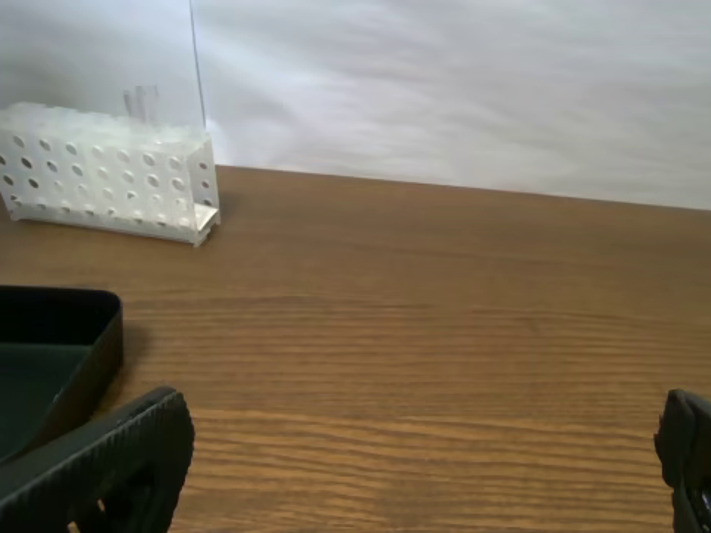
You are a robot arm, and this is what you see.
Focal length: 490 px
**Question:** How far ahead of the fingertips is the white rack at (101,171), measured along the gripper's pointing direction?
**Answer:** That'd be 0.305 m.

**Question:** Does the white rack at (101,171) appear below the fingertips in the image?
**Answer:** No.

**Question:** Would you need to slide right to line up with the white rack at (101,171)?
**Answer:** no

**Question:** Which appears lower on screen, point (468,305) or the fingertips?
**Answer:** In the photo, the fingertips appear lower than point (468,305).

